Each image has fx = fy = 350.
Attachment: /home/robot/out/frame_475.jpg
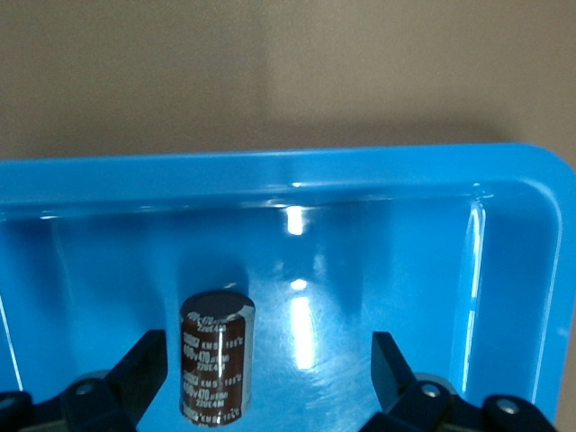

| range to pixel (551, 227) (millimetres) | 138 |
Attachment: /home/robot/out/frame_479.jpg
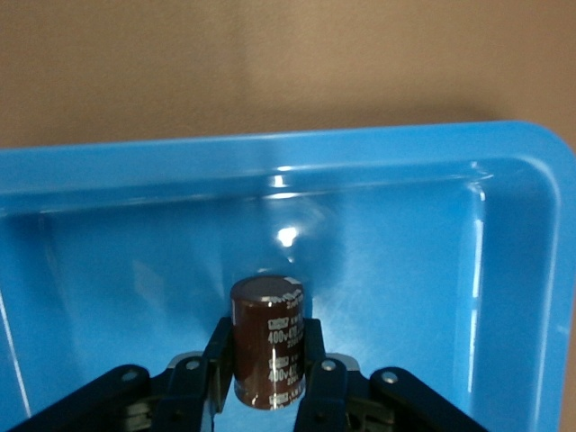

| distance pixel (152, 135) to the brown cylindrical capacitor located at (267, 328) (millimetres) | 88 |
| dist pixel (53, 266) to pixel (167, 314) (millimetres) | 50 |
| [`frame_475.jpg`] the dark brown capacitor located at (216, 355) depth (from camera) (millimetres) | 131 |
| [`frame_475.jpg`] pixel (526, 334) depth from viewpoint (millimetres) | 154 |
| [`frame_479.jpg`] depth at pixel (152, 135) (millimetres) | 139 |
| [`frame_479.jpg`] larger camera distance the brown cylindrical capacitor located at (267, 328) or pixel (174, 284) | pixel (174, 284) |
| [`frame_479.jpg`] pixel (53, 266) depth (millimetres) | 142 |
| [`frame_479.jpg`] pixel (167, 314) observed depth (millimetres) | 153 |
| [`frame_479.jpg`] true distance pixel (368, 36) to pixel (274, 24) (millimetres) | 39 |
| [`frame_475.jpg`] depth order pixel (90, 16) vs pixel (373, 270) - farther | pixel (373, 270) |
